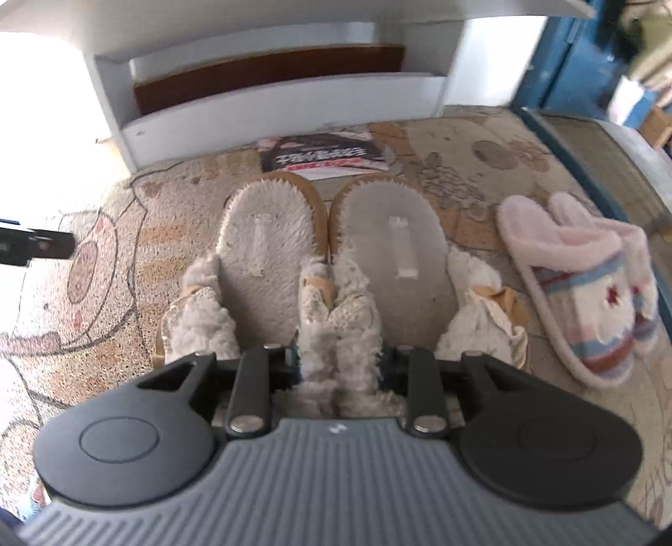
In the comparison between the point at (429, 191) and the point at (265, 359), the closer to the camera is the point at (265, 359).
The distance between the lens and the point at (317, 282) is 5.1 inches.
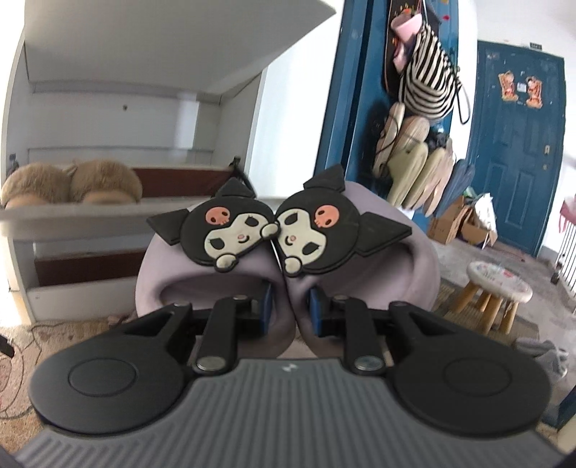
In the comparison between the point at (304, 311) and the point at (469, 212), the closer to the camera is the point at (304, 311).
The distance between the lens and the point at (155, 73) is 16.3 inches.
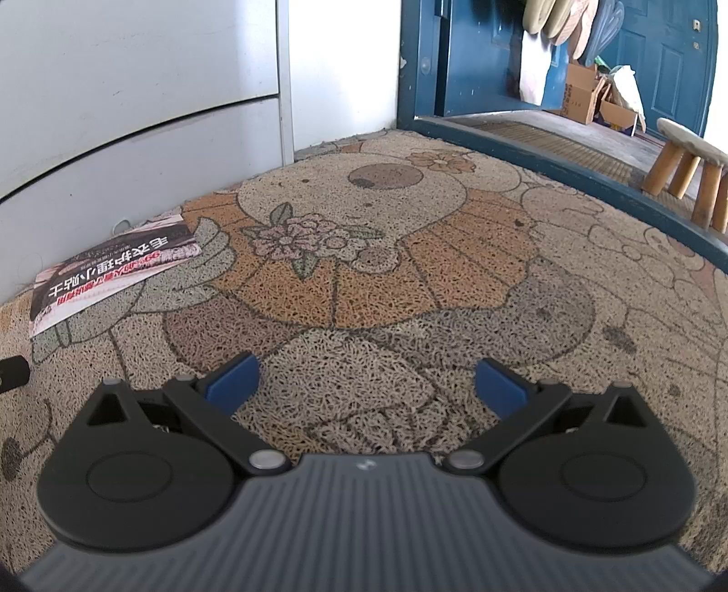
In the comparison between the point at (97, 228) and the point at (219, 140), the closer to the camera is the point at (97, 228).
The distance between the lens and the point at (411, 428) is 5.1 inches.
